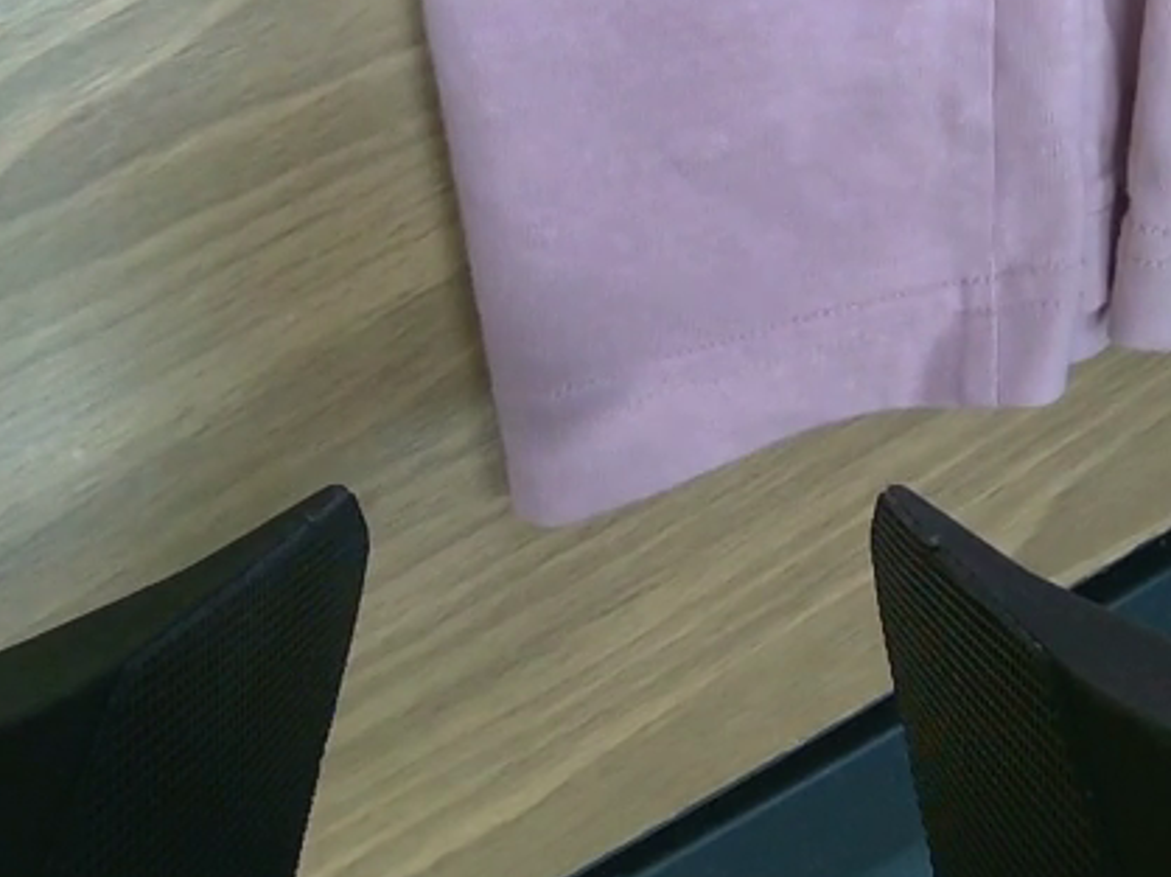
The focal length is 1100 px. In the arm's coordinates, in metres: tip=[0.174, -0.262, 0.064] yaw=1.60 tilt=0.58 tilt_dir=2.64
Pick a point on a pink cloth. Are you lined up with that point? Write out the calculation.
Pink cloth: pixel (914, 43)
Spot straight below the gripper: (536, 385)
Gap right in the picture ≈ 0.071 m
Gap up in the picture ≈ 0.055 m
Picture right, in the arm's axes = (cos(yaw), sin(yaw)) = (cos(1.60), sin(1.60)) = (-0.029, 1.000)
Picture up, in the arm's axes = (-sin(yaw), cos(yaw)) = (-1.000, -0.029)
Move = gap right × picture right + gap up × picture up = 0.071 × (-0.029, 1.000) + 0.055 × (-1.000, -0.029) = (-0.057, 0.069) m
Goal = tip + move = (0.174, -0.262) + (-0.057, 0.069) = (0.117, -0.193) m
Length of the move = √((-0.057)² + 0.069²) = 0.089 m
Lined up (within 0.02 m)? 0.089 ≥ 0.02, so no
